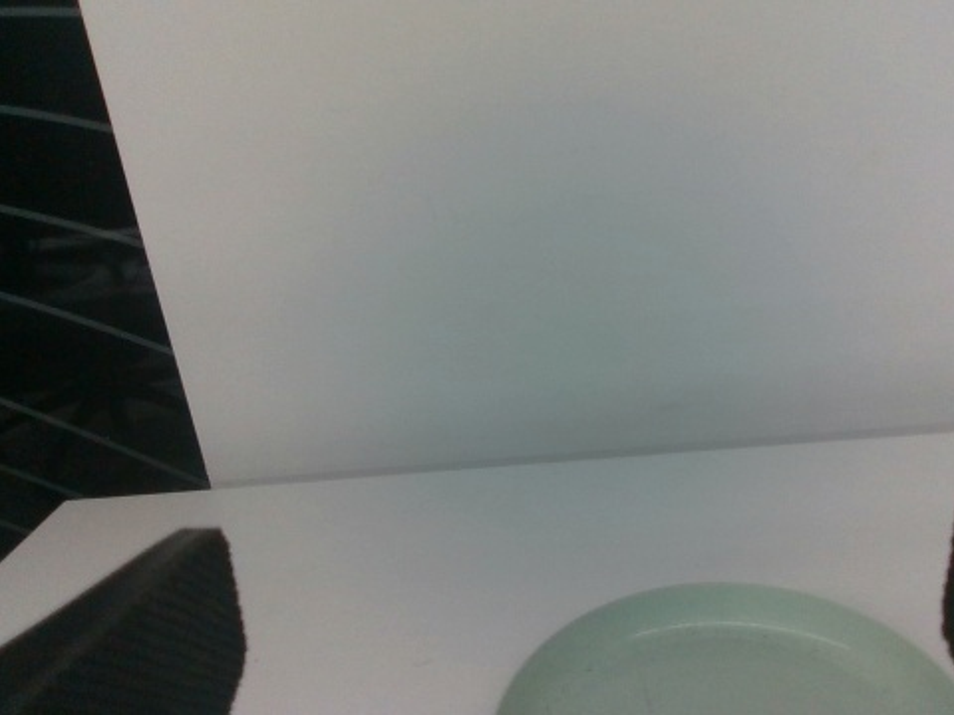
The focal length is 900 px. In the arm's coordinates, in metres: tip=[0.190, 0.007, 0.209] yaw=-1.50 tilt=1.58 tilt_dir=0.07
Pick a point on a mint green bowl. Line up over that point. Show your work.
Mint green bowl: pixel (704, 648)
Going straight down, the gripper lands: below the image
Error right in the image ≈ 0.049 m
Error up in the image ≈ 0.230 m
Image right, in the arm's axes = (cos(yaw), sin(yaw)) = (cos(-1.50), sin(-1.50)) = (0.071, -0.997)
Image up, in the arm's axes = (-sin(yaw), cos(yaw)) = (0.997, 0.071)
Move = error right × image right + error up × image up = 0.049 × (0.071, -0.997) + 0.230 × (0.997, 0.071) = (0.233, -0.033) m
New position = tip + move = (0.190, 0.007) + (0.233, -0.033) = (0.423, -0.026) m
Length of the move = √(0.233² + (-0.033)²) = 0.235 m
Lined up before the move (within 0.02 m)? 0.235 ≥ 0.02, so no
